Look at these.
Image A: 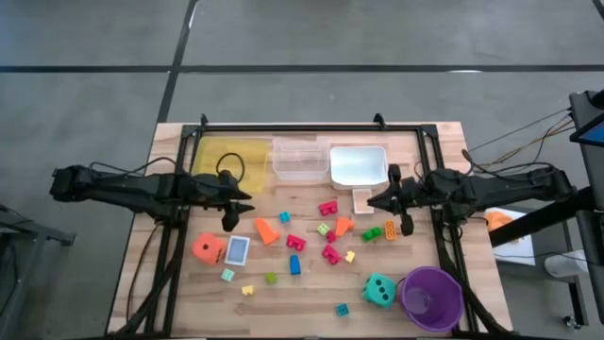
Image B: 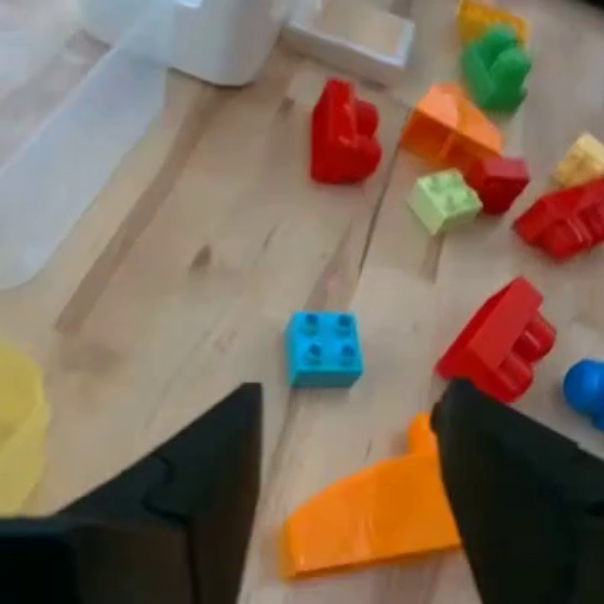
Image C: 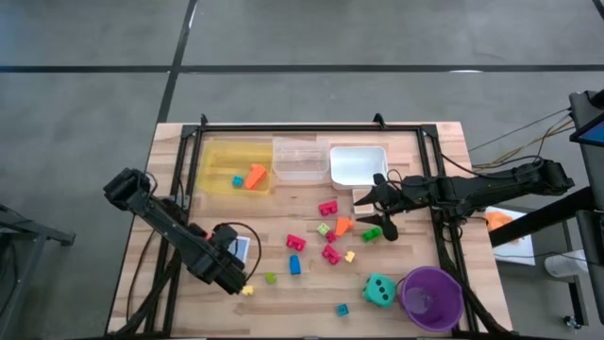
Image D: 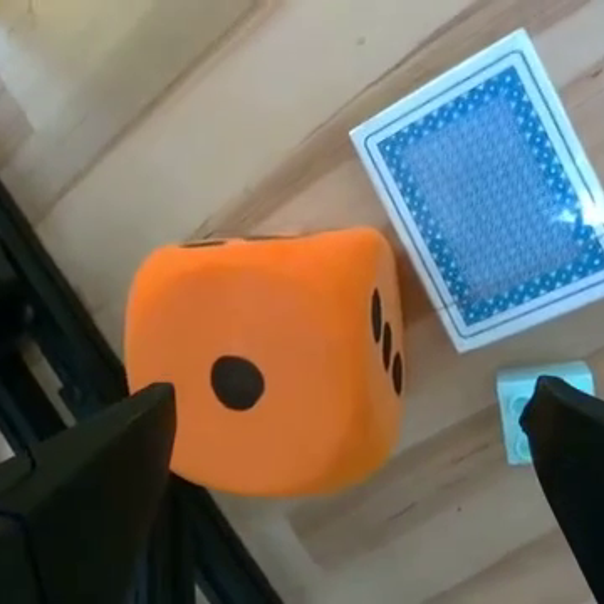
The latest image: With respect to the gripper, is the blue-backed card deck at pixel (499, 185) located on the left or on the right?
Right.
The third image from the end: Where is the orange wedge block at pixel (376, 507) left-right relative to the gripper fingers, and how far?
Right by 0.020 m.
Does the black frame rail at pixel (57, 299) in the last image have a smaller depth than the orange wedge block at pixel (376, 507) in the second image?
No.
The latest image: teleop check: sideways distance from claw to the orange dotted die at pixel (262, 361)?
Left by 0.021 m.
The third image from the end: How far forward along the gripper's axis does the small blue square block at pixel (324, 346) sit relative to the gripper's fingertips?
0.140 m.
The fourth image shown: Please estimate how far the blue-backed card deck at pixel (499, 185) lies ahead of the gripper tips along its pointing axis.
0.092 m.
